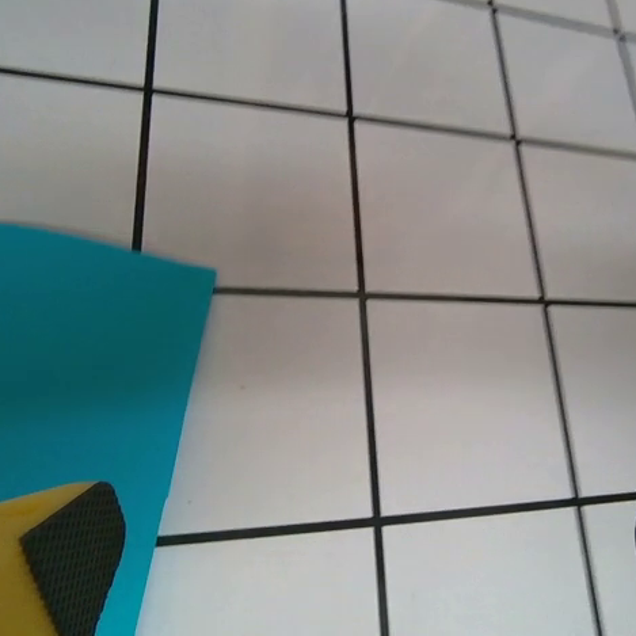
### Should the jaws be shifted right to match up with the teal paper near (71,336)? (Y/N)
N.

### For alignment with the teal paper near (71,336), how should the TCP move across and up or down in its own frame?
Left: 12.0 cm, down: 2.9 cm.

